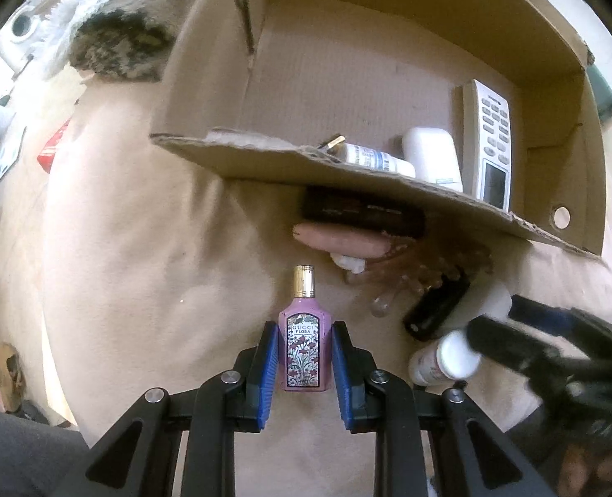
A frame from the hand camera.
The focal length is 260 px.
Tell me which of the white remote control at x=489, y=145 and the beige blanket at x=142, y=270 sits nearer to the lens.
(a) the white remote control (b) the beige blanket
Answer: (b)
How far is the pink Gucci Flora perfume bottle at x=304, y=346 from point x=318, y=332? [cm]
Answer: 0.9 centimetres.
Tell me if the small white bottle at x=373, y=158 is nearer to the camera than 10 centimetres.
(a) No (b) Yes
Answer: (a)
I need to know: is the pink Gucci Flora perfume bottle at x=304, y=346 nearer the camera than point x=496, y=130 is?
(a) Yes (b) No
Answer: (a)
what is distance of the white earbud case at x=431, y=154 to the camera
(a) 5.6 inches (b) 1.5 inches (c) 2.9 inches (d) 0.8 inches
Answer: (a)
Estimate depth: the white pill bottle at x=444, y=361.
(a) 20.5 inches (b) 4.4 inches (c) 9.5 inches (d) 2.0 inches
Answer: (b)
